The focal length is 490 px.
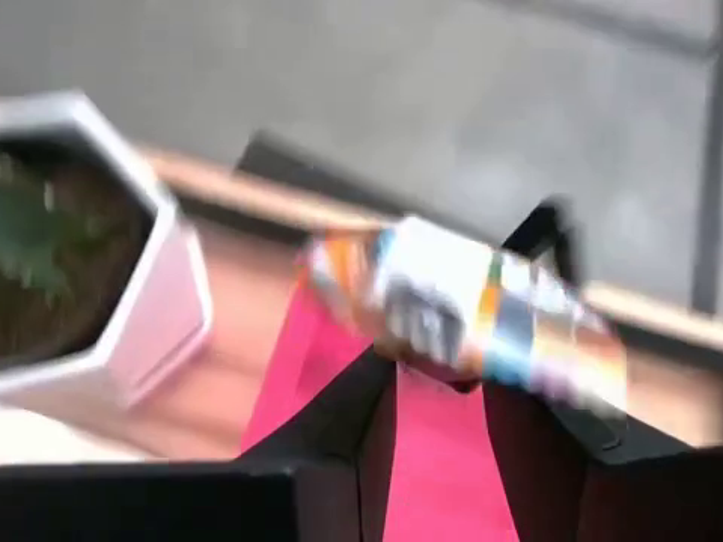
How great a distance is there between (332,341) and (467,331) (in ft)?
0.880

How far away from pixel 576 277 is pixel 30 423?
0.357 metres

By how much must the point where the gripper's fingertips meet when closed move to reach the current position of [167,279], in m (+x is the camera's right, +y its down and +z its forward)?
(-0.109, -0.015, 0.128)

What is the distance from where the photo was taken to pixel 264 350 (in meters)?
0.338

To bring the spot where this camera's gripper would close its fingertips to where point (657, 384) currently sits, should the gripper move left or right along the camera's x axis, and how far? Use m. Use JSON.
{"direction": "right", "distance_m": 0.193}

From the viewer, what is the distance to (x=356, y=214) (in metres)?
0.362

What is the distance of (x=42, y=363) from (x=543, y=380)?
20.4 centimetres

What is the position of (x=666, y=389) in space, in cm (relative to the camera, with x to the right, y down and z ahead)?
(21.7, 8.4, 33.1)

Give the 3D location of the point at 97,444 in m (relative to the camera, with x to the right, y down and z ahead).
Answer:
(-0.168, 0.111, 0.320)

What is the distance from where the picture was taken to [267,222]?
36.1 centimetres

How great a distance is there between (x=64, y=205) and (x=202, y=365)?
156 mm

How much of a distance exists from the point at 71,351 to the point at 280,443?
19.1 centimetres

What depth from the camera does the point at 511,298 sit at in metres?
0.083

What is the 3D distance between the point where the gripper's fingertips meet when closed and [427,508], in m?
0.245

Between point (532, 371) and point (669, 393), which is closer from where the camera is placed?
point (532, 371)

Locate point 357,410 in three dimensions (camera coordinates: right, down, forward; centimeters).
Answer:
(0.0, 2.0, 7.0)

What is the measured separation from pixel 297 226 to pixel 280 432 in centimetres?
30.0

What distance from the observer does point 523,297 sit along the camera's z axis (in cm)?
8.4

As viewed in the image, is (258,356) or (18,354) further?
(258,356)

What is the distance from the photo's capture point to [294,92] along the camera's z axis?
3.105ft

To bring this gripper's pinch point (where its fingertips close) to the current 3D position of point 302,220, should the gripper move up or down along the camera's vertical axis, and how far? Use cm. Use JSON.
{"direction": "up", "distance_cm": 5.5}

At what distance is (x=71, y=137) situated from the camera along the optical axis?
0.762ft

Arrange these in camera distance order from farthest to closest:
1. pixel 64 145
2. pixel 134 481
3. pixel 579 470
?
pixel 64 145, pixel 579 470, pixel 134 481

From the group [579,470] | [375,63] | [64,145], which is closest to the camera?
[579,470]

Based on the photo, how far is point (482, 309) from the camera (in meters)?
0.081

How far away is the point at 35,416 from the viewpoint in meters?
0.326

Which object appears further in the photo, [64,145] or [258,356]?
[258,356]
